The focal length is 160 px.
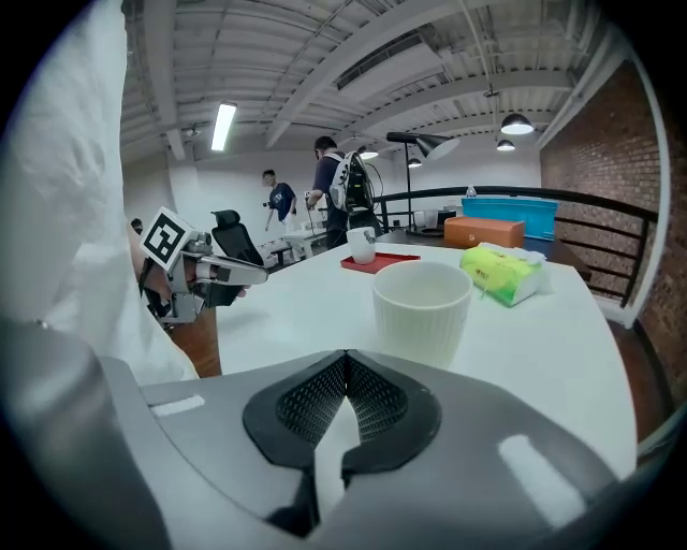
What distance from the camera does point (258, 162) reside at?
3.08 m

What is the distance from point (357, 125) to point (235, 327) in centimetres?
455.1

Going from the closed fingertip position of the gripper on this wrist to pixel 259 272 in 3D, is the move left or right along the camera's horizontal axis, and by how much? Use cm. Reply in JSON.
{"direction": "left", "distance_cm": 12.7}

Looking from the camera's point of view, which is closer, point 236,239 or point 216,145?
point 236,239

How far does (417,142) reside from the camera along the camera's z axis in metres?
0.53

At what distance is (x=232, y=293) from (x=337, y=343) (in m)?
0.19

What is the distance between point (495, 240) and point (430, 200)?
4487 millimetres

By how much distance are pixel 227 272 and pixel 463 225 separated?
62.1cm

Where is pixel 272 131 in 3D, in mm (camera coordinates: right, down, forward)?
(-1514, -2876, 2566)

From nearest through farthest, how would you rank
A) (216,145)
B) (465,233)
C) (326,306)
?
(326,306) < (465,233) < (216,145)

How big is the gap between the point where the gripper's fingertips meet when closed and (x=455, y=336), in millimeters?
99

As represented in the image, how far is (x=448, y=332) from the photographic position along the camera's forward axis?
10.7 cm

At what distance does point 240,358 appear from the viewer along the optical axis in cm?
19.9

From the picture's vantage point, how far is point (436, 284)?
0.16 m

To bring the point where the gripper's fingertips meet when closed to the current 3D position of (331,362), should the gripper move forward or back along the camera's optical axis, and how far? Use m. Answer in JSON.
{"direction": "back", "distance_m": 0.018}

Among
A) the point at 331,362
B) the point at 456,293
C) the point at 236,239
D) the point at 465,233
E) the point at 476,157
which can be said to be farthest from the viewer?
the point at 476,157

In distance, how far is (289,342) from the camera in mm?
223

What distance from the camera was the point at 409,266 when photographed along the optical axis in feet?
0.56

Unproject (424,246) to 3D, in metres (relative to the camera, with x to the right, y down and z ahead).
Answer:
(0.266, -0.081, 0.510)

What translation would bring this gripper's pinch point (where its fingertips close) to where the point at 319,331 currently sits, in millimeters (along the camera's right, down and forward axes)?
(-33, 40, 129)

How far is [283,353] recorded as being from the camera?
0.662 feet

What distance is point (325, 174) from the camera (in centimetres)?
112.7

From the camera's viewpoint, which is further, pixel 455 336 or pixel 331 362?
pixel 455 336

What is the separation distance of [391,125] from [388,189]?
197.2 cm

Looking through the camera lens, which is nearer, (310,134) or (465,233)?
(465,233)

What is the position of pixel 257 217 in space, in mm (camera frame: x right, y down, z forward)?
(-2018, -1215, 3343)

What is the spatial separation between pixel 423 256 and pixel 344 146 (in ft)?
15.81
